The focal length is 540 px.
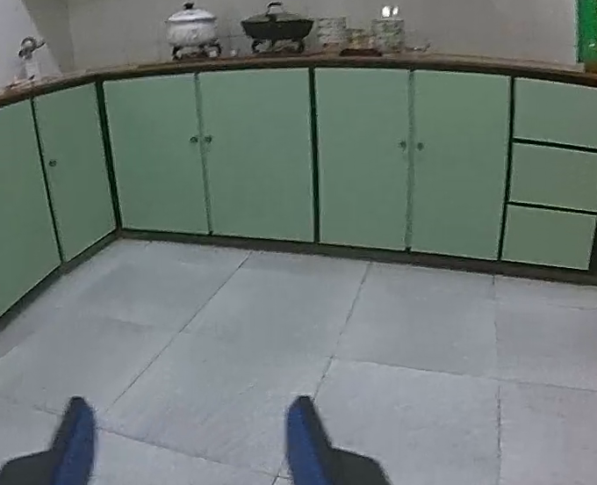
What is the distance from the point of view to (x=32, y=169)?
1.759 m

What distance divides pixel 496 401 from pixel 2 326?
1.579 m

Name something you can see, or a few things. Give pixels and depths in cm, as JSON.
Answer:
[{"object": "grey tiled floor", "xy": [364, 338], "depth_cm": 158.4}]

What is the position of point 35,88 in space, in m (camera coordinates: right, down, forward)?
(-0.936, -0.586, 1.751)

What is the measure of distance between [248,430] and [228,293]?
0.700m

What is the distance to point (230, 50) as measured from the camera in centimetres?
239.7

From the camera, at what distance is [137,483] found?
41.00 inches

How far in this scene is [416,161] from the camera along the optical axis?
1.892 meters

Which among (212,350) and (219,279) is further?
(219,279)

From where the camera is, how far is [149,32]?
2494 millimetres

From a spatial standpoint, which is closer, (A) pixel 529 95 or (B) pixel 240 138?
(A) pixel 529 95

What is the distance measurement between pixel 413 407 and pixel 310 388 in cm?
27.4

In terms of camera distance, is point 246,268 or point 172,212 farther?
point 172,212

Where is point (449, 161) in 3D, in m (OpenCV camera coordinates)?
(0.541, -0.289, 1.857)

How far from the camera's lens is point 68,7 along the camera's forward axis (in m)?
2.546

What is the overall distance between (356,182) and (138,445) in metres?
1.237

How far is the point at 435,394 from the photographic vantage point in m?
1.330

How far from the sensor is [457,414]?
125.4 cm
